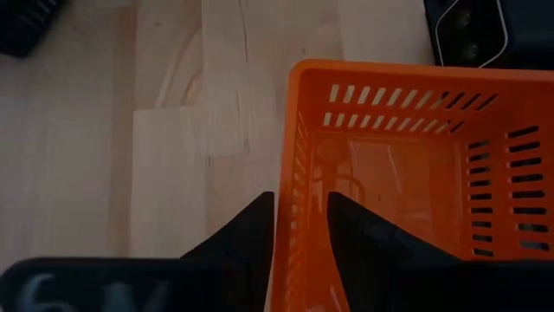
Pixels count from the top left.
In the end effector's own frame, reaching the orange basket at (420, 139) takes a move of 74 millimeters to the right, 10 millimeters up and 64 millimeters forward.
